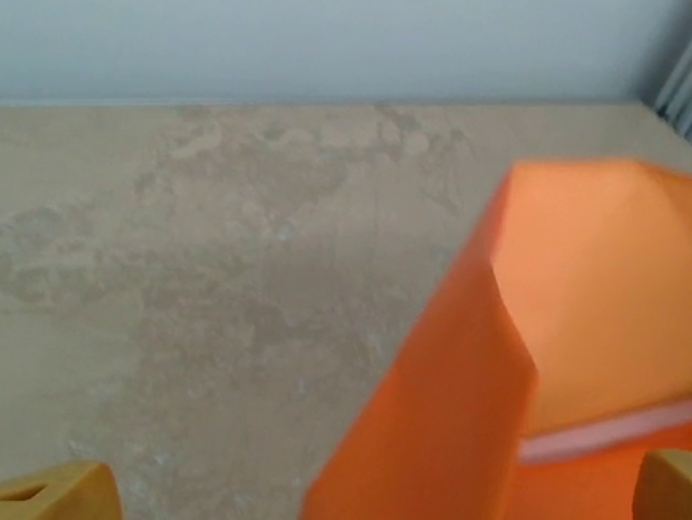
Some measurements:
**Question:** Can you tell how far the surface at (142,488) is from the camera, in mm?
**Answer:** 267

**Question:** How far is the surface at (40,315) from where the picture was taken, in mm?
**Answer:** 320

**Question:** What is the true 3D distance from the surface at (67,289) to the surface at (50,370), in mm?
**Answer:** 53

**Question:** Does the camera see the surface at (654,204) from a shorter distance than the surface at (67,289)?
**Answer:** Yes.

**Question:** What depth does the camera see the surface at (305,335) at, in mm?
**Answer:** 347

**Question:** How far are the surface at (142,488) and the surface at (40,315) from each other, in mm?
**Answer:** 111

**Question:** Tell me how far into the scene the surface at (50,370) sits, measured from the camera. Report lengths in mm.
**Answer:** 298

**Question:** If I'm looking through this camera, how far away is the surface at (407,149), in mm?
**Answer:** 513

